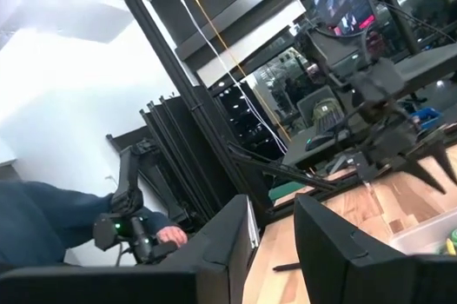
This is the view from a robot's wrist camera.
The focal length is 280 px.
With the gripper as reference, the yellow marker sits to the right.
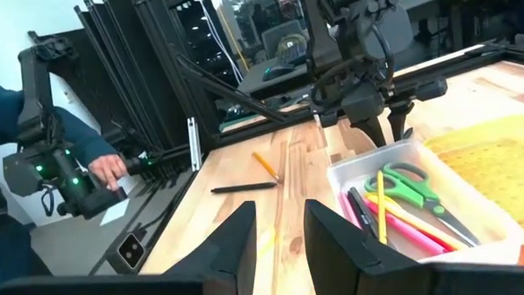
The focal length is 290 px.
With the gripper as reference, the yellow pencil at pixel (380, 174) sits to the right.
